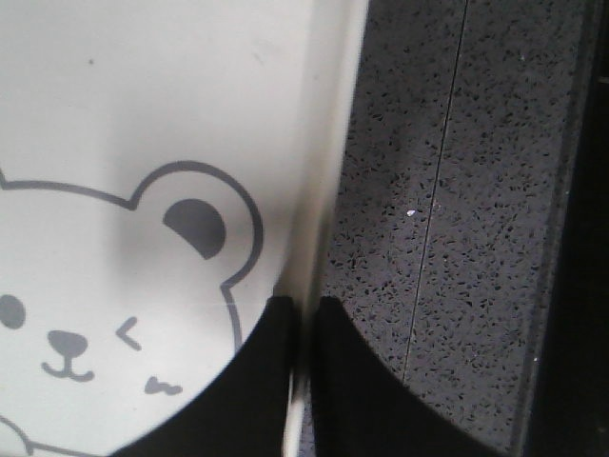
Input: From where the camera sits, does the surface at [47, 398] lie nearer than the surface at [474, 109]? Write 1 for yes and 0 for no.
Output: 1
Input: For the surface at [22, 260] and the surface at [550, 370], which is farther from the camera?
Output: The surface at [550, 370].
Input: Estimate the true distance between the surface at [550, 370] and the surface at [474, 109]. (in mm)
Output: 126 millimetres.
